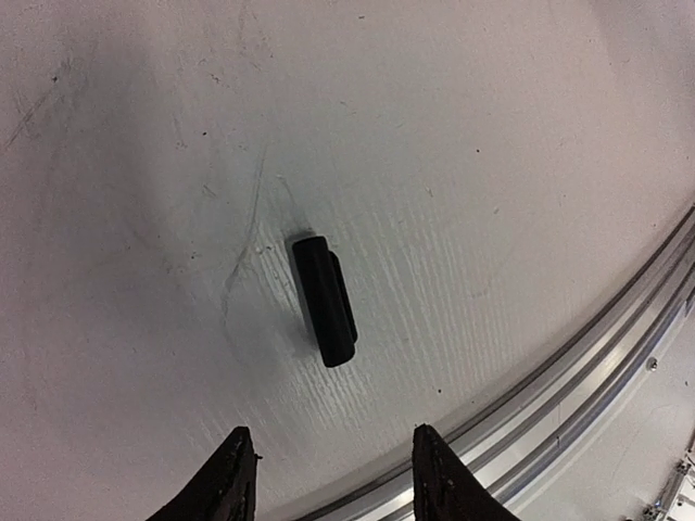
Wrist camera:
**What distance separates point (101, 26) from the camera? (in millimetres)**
About 87 millimetres from the camera.

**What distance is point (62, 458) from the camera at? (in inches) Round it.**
It's 4 inches away.

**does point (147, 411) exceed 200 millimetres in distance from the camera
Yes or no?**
no

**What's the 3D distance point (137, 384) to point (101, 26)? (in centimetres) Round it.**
~12 centimetres

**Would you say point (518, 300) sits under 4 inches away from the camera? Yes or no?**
no

